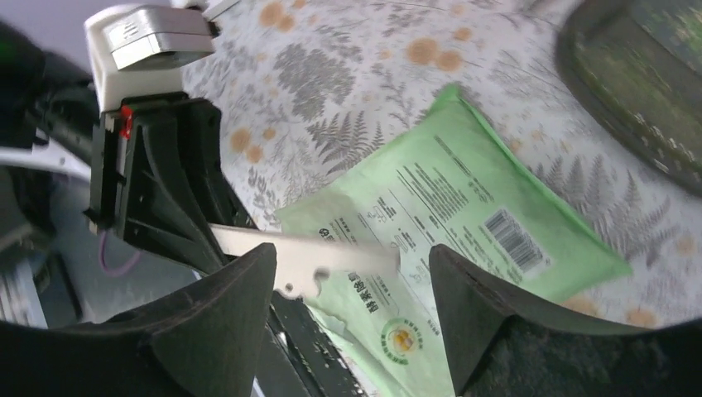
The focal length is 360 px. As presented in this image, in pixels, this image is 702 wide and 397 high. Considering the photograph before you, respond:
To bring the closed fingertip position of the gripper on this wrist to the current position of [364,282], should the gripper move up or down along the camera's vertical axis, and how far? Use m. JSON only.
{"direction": "down", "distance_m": 0.075}

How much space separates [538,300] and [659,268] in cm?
35.9

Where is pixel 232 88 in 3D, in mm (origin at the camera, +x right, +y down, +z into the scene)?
(-203, -190, 591)

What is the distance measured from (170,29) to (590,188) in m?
0.398

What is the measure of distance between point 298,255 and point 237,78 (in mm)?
473

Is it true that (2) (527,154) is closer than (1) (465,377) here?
No

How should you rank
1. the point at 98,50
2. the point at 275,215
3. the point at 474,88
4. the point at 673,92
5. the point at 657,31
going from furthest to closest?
the point at 275,215
the point at 474,88
the point at 657,31
the point at 673,92
the point at 98,50

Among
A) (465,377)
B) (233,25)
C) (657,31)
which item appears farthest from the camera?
(233,25)

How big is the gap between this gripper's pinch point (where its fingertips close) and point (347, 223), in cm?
30.5

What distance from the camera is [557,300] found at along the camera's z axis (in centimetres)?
34.2

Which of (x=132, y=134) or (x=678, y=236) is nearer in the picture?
(x=132, y=134)

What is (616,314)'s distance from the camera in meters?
0.346

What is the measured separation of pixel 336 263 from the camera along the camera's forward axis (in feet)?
0.701

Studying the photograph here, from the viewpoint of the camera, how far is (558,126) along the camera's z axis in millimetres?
394

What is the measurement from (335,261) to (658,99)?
0.307 meters

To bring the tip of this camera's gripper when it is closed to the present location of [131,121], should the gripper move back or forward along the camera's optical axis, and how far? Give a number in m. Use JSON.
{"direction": "forward", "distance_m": 0.056}

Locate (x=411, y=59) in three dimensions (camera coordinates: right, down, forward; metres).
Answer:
(0.076, -0.191, 0.476)

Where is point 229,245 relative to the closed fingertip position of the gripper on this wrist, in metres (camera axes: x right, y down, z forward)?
(-0.084, 0.011, 0.092)

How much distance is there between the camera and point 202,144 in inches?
9.56

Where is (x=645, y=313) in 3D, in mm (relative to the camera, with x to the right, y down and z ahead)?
(277, 106, 337)

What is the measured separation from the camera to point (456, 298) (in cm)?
10.7

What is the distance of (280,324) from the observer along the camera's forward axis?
48.1 centimetres

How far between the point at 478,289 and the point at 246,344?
6.9cm

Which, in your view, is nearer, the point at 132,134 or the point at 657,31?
the point at 132,134

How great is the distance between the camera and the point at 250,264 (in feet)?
0.370

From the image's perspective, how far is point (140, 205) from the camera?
0.237 meters

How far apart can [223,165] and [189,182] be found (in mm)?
333
